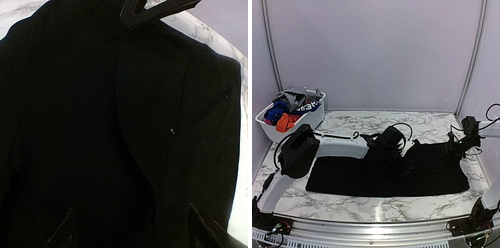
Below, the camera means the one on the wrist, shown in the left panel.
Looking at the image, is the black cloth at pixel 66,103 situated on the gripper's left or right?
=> left
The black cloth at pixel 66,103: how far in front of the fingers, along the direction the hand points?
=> ~2.6 in
